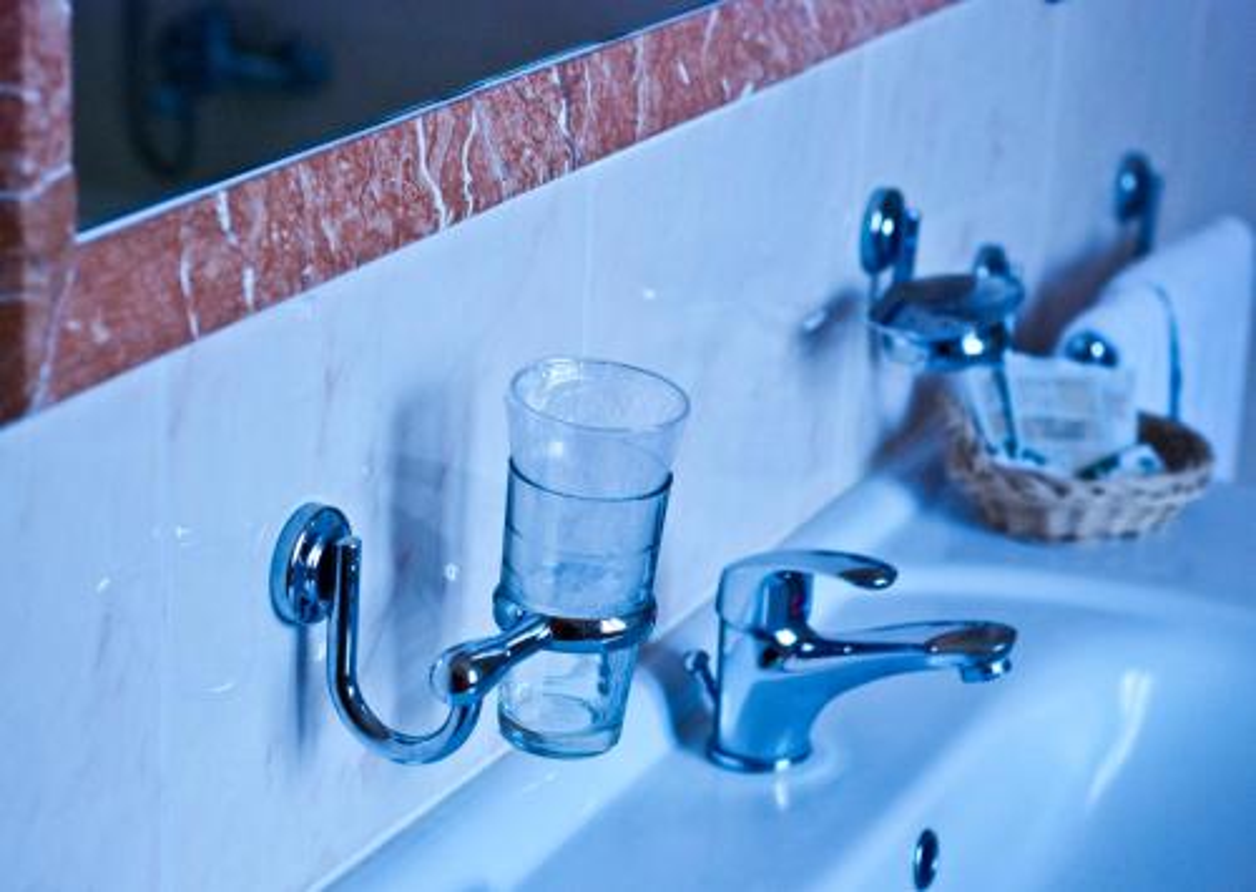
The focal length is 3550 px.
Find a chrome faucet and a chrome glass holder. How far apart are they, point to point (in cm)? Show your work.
Chrome faucet: pixel (810, 662), depth ≈ 135.5 cm
Chrome glass holder: pixel (453, 674), depth ≈ 117.9 cm
Gap in the image plane ≈ 12.8 cm
Depth gap = 135.5 − 117.9 = 17.6 cm
Distance = √(gap in the image plane² + depth gap²) = √(12.8² + 17.6²) = 21.8 cm
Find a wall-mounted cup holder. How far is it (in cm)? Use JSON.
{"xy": [541, 571], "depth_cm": 123.3}
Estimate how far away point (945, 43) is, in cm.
156.3
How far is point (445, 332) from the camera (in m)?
1.237
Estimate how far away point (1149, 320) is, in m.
1.691
